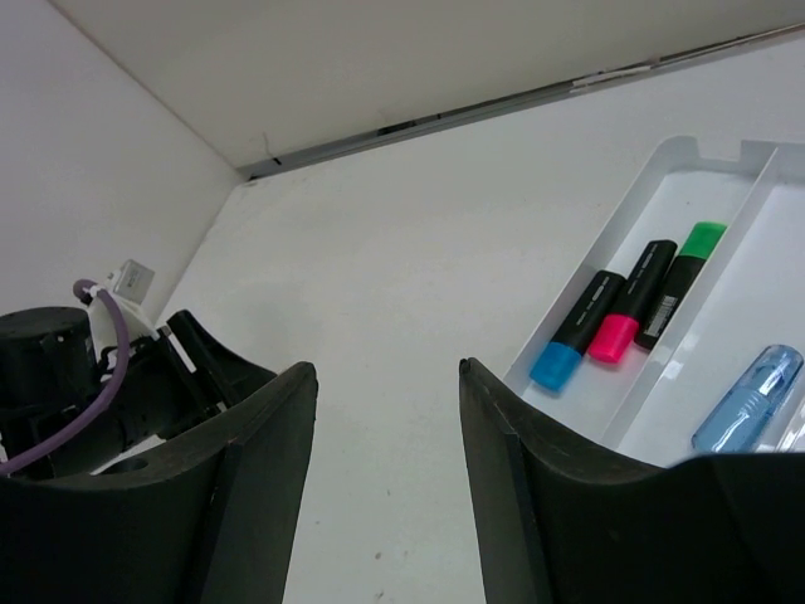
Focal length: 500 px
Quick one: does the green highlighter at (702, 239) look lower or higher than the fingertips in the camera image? Higher.
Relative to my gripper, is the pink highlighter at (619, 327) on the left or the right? right
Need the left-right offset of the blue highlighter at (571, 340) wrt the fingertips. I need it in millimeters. 129 to the right
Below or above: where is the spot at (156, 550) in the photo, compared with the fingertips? Below.
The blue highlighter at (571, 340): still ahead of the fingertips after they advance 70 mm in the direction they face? Yes.
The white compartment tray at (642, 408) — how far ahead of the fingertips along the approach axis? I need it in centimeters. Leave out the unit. 7.8
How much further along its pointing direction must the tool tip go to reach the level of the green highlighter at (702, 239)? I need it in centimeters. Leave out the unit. 18.2
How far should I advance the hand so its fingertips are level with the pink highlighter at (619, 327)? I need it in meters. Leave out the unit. 0.131
